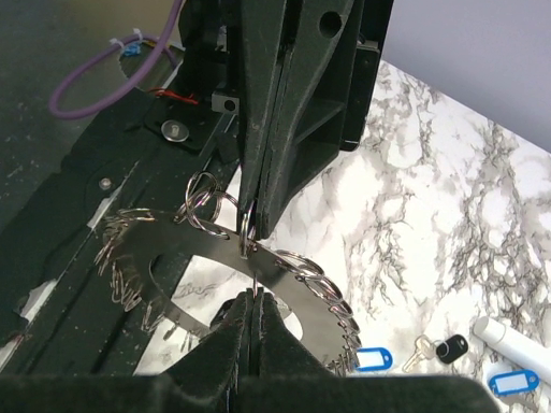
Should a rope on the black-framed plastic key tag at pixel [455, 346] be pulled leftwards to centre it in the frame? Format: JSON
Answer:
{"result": "yes"}
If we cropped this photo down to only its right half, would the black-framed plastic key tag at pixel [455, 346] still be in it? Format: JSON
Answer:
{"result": "yes"}
